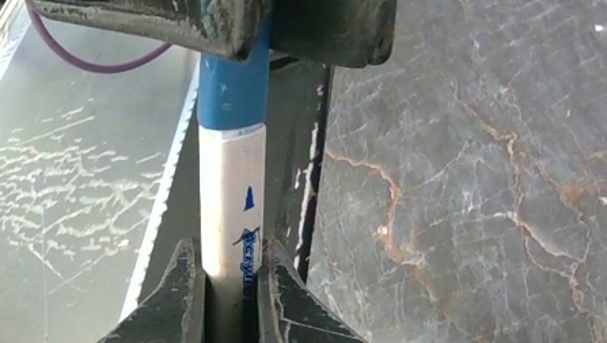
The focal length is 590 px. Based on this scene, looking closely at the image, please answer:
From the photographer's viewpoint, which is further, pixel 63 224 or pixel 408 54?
pixel 63 224

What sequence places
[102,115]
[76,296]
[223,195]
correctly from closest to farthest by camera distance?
[223,195]
[76,296]
[102,115]

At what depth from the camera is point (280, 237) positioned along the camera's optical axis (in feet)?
1.158

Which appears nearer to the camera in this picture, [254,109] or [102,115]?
[254,109]

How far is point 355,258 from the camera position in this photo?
0.321 meters

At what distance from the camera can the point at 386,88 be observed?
385 mm

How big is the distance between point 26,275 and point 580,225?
390 millimetres

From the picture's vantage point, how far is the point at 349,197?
0.348m

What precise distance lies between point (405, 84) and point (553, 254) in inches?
5.78

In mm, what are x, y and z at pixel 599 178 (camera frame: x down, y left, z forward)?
(3, -137, 287)

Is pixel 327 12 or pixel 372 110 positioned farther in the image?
pixel 372 110

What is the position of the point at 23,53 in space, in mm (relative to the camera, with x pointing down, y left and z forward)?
(-150, 354, 712)

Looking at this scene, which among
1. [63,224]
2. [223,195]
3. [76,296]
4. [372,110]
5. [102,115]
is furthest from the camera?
[102,115]

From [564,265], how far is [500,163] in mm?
65

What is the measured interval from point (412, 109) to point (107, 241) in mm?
235

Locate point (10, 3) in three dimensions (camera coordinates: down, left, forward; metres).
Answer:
(-0.258, 0.448, 0.858)

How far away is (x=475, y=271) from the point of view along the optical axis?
11.29 inches

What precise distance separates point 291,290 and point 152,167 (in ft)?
1.192

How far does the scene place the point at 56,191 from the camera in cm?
49.4

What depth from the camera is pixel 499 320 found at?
0.884 ft

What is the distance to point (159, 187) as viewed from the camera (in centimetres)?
42.9

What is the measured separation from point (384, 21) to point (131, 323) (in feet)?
0.201

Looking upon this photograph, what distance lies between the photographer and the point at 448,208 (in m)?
0.313
